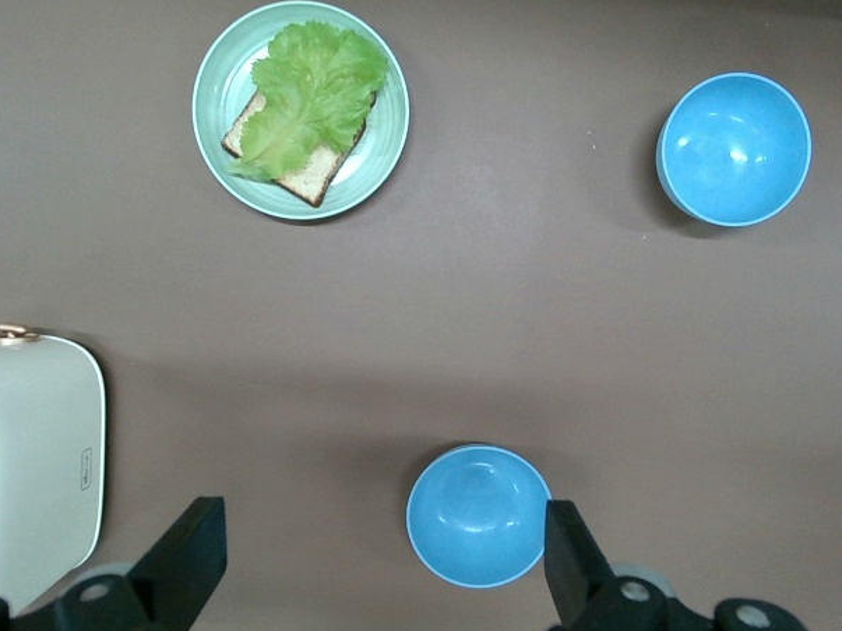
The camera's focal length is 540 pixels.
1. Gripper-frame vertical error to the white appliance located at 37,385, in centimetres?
Shift 2.5 centimetres down.
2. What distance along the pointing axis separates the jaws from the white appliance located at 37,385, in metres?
Around 0.269 metres to go.
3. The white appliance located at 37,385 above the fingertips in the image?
Yes.
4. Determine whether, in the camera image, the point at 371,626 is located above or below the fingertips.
The point at 371,626 appears below the fingertips in the camera image.
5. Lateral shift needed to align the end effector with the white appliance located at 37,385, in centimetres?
Best guess: 30.2 centimetres left.
